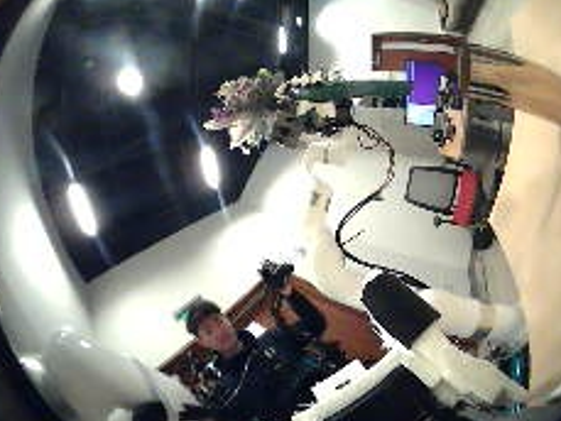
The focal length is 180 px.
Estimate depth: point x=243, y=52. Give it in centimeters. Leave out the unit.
272.2
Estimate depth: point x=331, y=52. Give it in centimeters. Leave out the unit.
304.4
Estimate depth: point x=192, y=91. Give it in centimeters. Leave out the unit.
242.1
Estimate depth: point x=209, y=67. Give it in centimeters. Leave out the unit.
243.2
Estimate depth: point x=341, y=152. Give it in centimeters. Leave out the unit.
60.9
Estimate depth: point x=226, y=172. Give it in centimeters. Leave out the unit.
355.6
